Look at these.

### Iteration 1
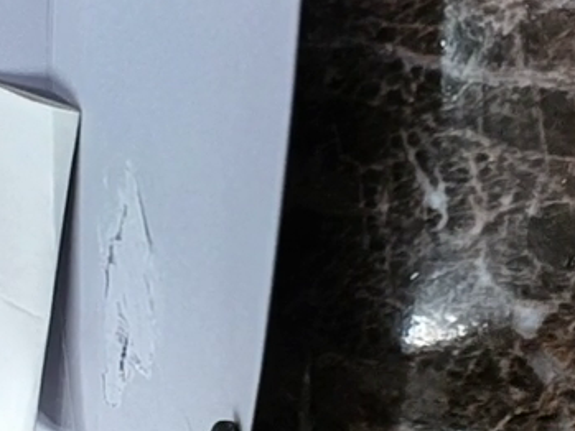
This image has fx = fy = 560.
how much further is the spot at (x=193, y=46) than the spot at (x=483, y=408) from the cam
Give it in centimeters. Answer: 2

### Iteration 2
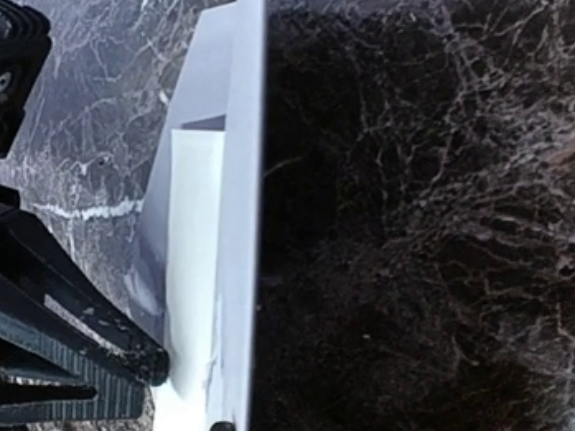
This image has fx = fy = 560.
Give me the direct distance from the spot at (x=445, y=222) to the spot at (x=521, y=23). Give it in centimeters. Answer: 4
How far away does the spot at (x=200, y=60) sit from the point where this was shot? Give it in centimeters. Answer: 19
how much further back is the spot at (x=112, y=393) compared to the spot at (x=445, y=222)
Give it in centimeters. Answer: 5

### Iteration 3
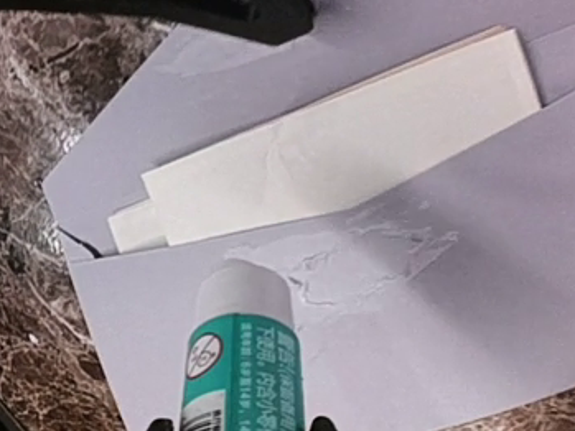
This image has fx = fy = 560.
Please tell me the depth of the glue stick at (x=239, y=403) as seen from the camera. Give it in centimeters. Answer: 9
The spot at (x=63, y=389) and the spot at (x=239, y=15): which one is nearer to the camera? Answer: spot at (x=239, y=15)
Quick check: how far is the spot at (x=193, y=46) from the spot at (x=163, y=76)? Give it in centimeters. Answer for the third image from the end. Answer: 1
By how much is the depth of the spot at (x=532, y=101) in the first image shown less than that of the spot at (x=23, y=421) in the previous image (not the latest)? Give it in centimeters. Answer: 11
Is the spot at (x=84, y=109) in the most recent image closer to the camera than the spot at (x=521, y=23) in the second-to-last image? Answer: No
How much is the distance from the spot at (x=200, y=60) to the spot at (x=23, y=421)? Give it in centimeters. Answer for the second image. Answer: 14
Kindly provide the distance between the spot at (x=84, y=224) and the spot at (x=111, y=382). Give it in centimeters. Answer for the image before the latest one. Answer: 14
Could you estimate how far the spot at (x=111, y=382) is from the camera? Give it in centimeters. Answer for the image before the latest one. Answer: 17
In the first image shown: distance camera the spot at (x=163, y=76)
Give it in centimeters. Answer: 11
